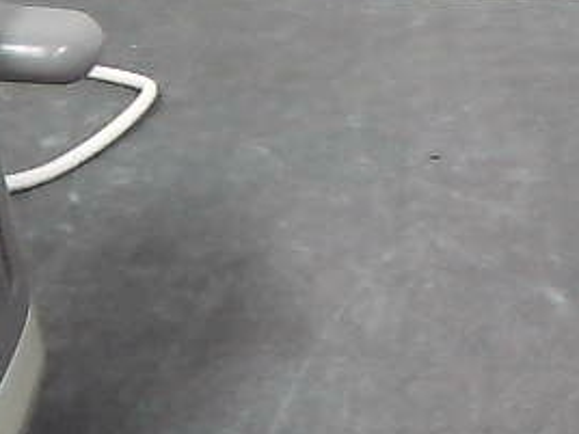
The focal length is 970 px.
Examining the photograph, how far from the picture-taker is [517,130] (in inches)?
20.58

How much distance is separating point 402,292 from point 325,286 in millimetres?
31

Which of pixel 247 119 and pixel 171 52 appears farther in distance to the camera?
pixel 171 52

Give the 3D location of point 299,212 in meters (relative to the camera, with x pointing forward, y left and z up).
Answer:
(0.447, -0.004, 0.002)

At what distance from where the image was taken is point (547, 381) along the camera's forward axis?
1.089ft

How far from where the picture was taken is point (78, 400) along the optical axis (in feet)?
1.097

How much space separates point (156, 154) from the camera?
50.3cm

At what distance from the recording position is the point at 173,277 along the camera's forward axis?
1.315ft

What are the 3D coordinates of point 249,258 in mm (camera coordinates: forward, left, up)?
(413, 16, -17)

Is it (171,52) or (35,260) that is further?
(171,52)

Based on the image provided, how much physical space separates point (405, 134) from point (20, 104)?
0.202 m

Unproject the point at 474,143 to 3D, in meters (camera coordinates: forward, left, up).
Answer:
(0.509, -0.096, 0.039)

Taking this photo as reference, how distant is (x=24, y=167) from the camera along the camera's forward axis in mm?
489

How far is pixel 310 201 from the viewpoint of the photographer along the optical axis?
17.93 inches

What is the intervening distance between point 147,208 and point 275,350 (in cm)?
12.3

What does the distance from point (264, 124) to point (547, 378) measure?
250 mm

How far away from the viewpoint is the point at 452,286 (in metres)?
0.388

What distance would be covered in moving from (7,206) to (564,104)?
365 millimetres

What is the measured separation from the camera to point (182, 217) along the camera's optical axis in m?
0.445

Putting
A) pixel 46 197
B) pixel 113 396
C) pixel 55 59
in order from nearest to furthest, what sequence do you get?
pixel 55 59, pixel 113 396, pixel 46 197

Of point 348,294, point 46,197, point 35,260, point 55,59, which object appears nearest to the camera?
point 55,59

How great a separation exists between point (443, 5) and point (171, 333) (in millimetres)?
434

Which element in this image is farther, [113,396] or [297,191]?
[297,191]
